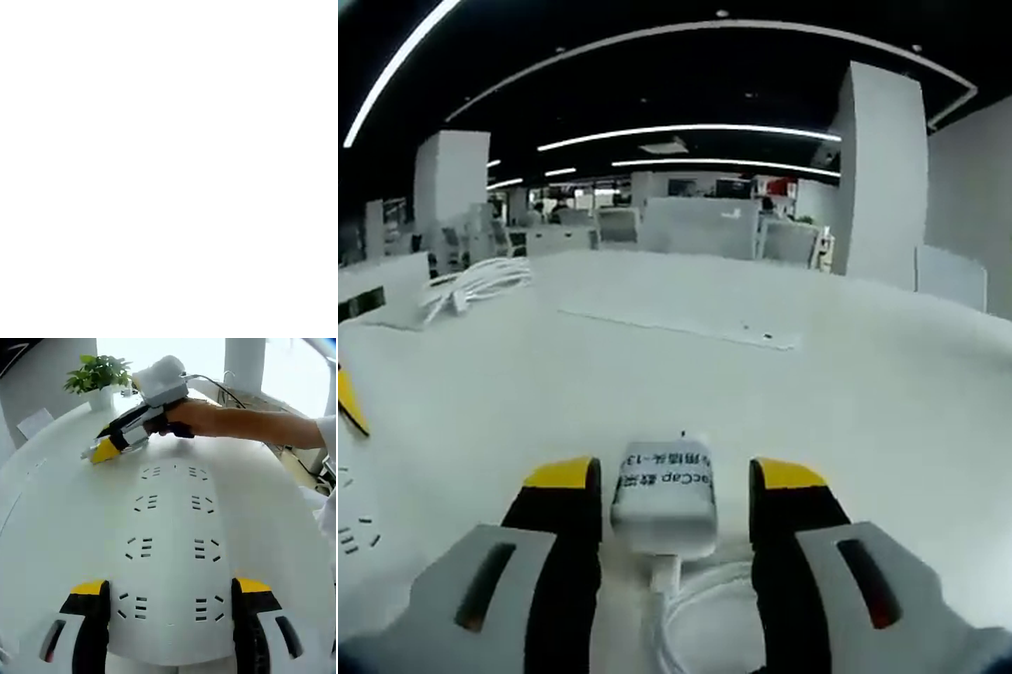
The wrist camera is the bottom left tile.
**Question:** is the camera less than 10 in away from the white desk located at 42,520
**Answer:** Yes

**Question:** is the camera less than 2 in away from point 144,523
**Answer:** No

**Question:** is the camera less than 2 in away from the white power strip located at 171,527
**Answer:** No

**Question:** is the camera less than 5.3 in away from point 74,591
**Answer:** Yes

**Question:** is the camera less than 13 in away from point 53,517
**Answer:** Yes

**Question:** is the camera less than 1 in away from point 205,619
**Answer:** No

